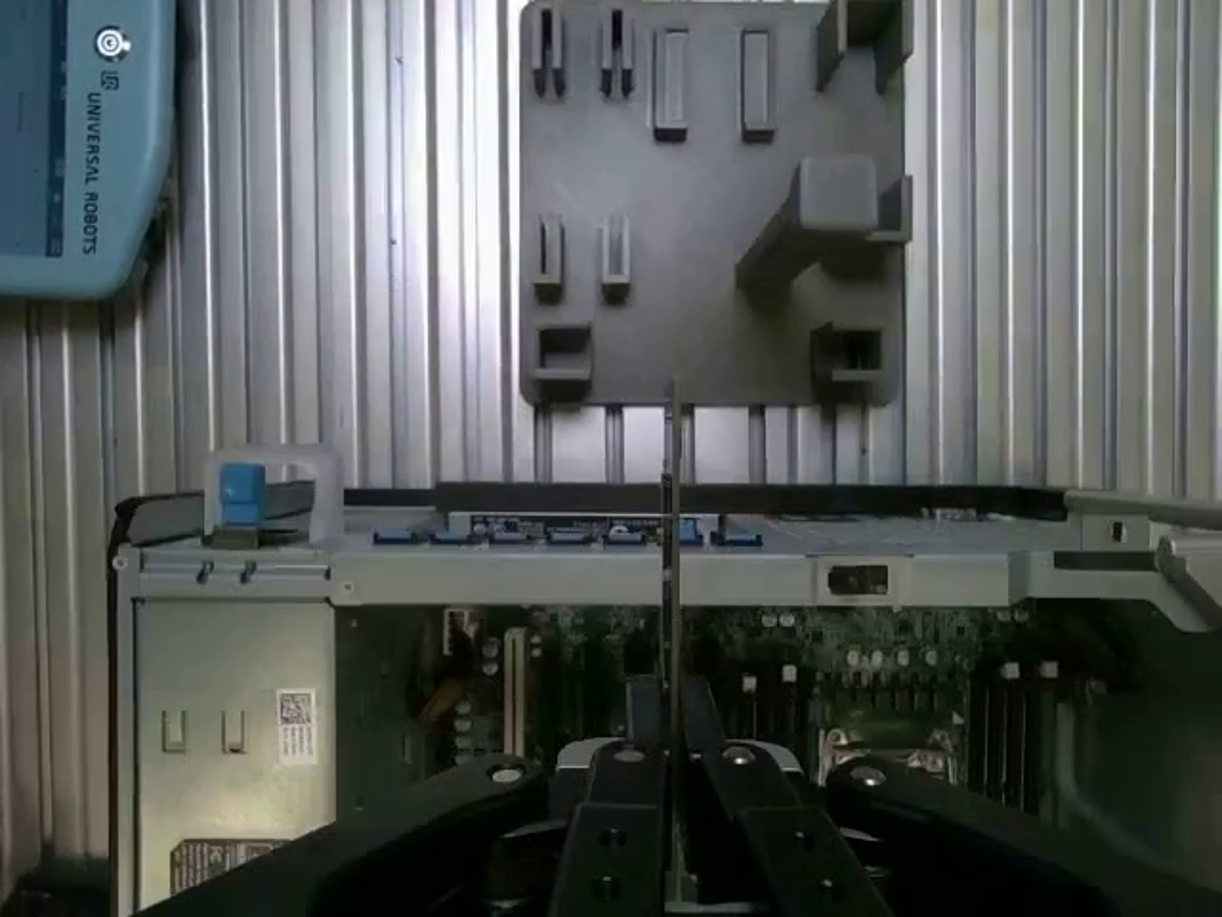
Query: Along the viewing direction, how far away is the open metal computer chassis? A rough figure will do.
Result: 25 cm.
